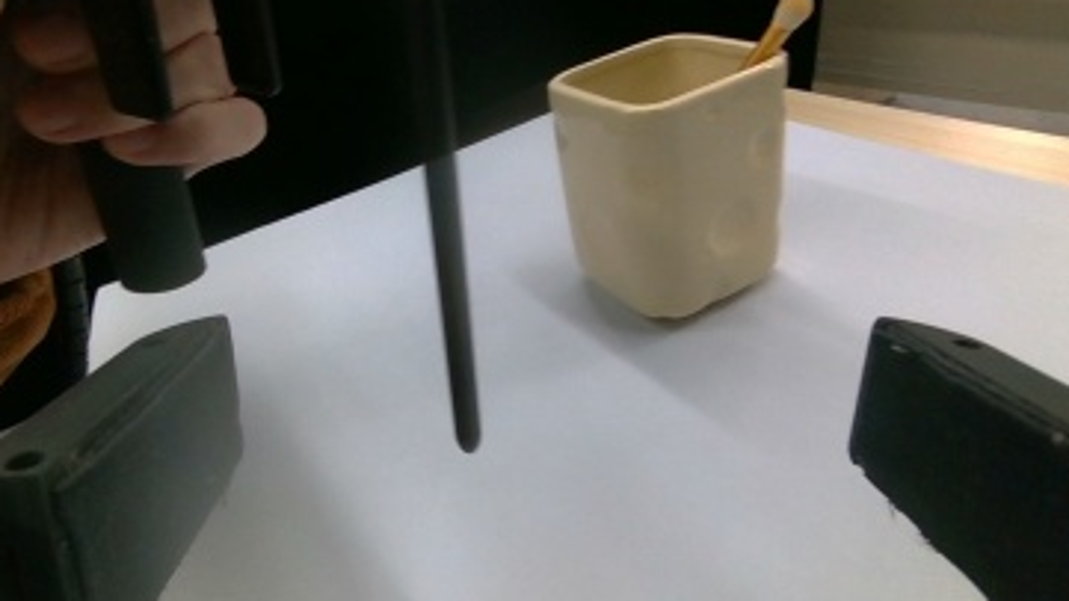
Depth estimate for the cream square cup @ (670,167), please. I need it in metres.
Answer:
0.259 m
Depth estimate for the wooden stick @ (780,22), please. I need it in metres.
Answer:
0.256 m
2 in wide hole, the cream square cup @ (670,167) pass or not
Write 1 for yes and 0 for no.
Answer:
0
